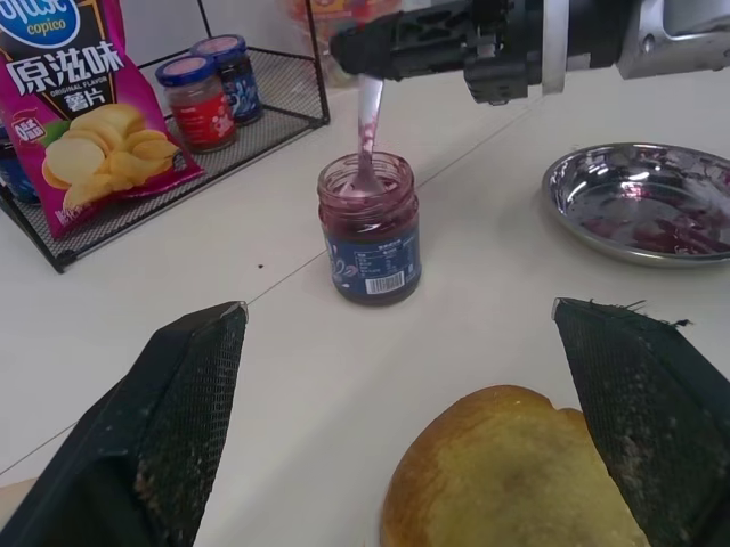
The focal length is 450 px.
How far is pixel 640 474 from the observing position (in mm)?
72

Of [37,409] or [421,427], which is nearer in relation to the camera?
[421,427]

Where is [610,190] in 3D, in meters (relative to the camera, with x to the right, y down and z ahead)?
(0.183, -0.064, 0.334)

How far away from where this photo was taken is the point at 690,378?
0.063 meters

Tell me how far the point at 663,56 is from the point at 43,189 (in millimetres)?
412

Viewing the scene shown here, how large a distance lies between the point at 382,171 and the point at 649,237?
187 mm

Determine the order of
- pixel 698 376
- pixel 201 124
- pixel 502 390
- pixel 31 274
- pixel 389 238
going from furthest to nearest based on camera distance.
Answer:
pixel 201 124, pixel 31 274, pixel 389 238, pixel 502 390, pixel 698 376

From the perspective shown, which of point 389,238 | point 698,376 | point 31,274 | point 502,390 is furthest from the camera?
point 31,274

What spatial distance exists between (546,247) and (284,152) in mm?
279

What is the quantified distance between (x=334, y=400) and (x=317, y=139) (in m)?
0.319

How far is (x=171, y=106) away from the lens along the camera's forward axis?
0.451m

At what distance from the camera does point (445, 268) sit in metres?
0.306

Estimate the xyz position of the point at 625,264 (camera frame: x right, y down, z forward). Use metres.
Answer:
(0.167, -0.007, 0.287)

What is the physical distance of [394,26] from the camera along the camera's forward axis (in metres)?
0.233

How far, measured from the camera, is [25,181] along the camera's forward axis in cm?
40.7

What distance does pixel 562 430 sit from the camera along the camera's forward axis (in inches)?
7.53

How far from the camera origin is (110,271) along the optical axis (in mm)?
346

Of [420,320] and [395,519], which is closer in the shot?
[395,519]

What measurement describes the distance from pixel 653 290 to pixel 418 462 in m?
0.186

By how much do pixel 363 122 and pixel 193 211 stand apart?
0.682 ft

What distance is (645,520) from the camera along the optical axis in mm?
72

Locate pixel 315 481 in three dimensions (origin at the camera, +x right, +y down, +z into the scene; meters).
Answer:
(-0.023, 0.095, 0.208)
